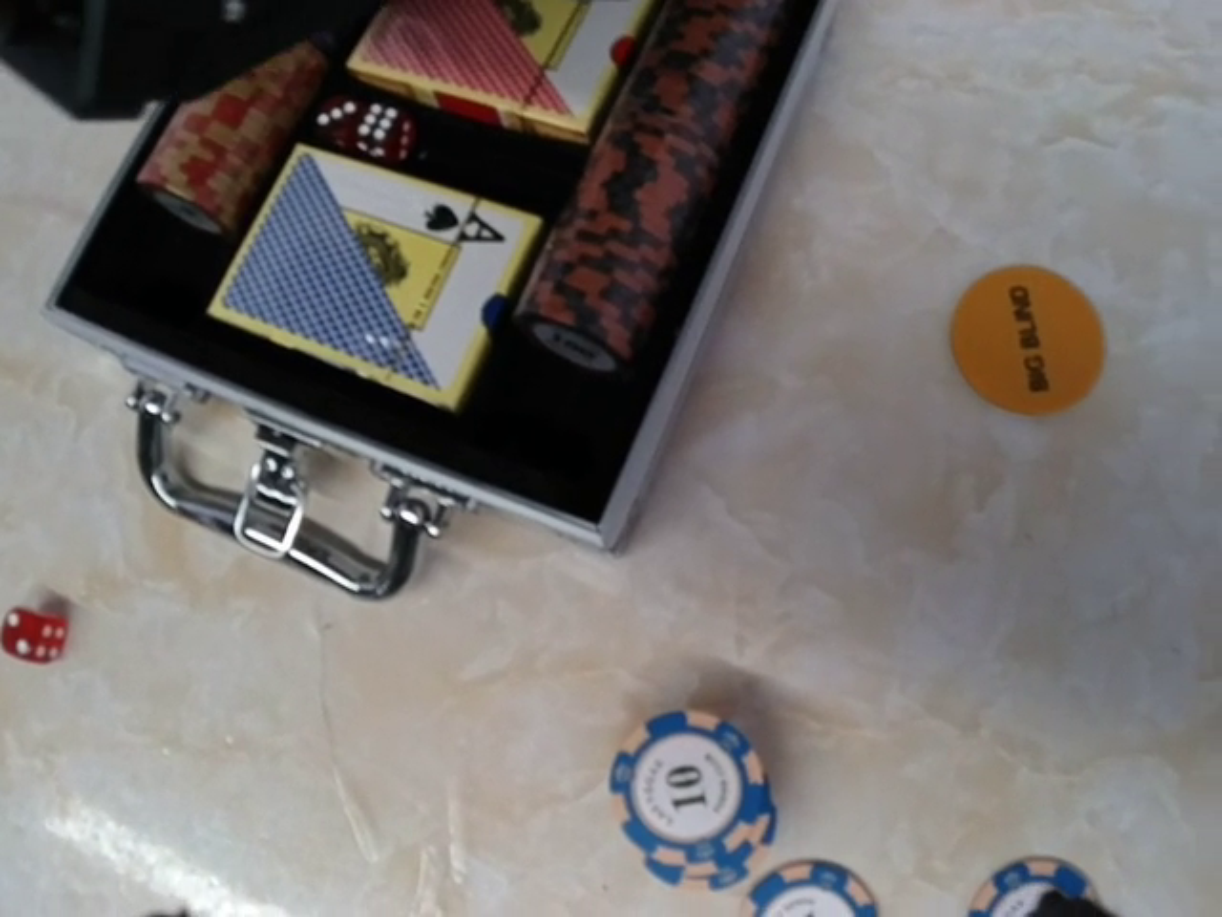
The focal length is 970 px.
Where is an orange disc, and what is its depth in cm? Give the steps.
Location: (1028, 344)
Opposite edges: (973, 286), (1084, 397)
Size in the image = sqrt((1084 - 973)^2 + (397 - 286)^2) = 157 px
Real size: about 4.9 cm
Depth = focal length * real size / size in the image = 970 * 4.9 / 157 = 30.3 cm
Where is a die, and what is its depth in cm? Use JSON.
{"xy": [375, 132], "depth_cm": 30.8}
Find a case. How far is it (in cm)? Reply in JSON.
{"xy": [554, 447], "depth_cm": 27.4}
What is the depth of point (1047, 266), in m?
0.29
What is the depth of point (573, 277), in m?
0.26
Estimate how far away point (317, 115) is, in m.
0.31
